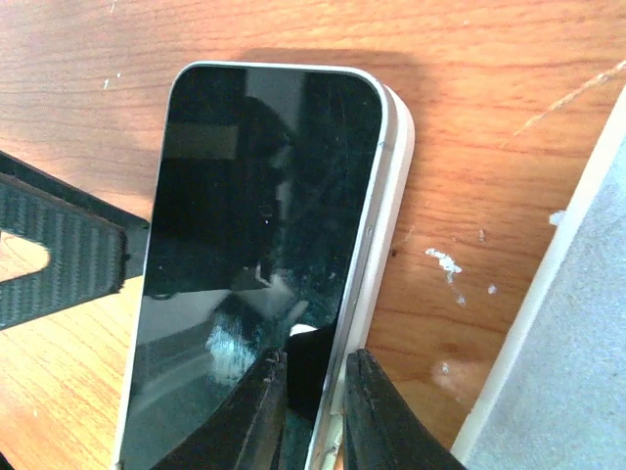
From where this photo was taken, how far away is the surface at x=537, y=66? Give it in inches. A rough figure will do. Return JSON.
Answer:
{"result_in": 3}
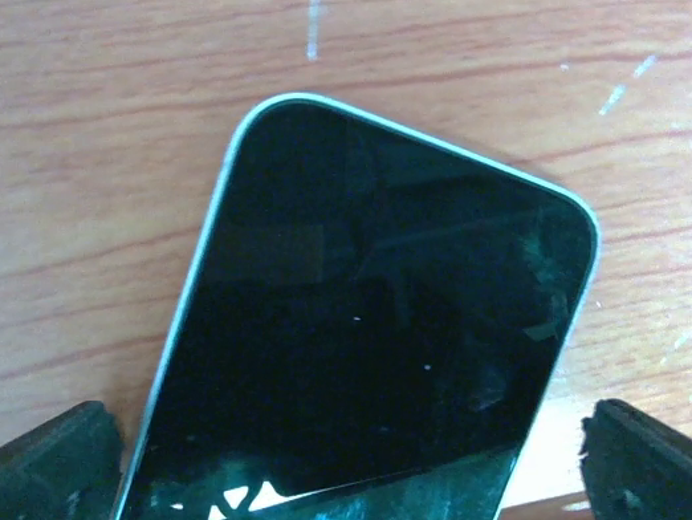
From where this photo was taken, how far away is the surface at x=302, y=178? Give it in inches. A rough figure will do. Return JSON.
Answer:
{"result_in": 4}
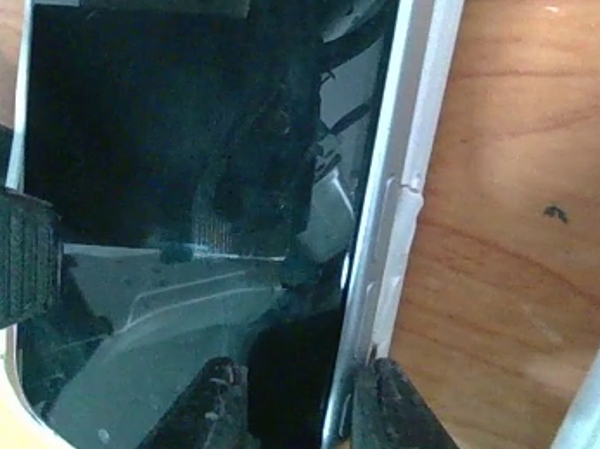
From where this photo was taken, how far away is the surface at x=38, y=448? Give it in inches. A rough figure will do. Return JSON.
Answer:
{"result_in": 6}
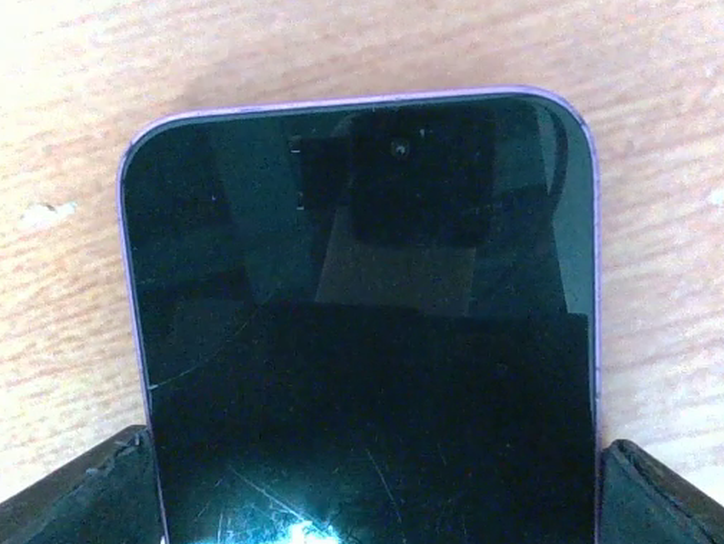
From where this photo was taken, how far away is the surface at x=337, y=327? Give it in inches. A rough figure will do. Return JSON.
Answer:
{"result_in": 3}
